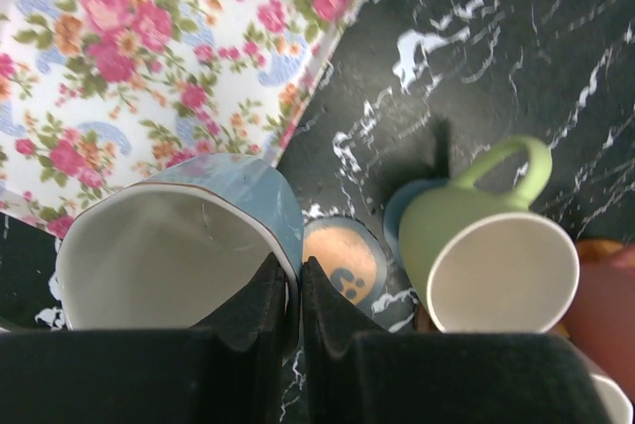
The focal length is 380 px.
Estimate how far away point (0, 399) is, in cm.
3.0
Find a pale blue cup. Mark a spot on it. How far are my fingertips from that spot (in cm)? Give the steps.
Where the fingertips would meet: at (293, 261), depth ≈ 14.9 cm
Pale blue cup: at (167, 247), depth ≈ 16.9 cm
Ahead = object depth - fingertip depth = 16.9 - 14.9 = 2.0 cm
Right of the fingertips ≈ -5.6 cm
Down from the fingertips ≈ -0.3 cm
Straight-line distance = √(ahead² + right² + down²) = √(2.0² + (-5.6)² + (-0.3)²) = 6.0 cm
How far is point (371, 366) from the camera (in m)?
0.032
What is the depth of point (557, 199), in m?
0.295
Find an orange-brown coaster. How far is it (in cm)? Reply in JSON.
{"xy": [340, 243], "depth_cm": 30.5}
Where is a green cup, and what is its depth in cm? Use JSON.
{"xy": [489, 255], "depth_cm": 26.6}
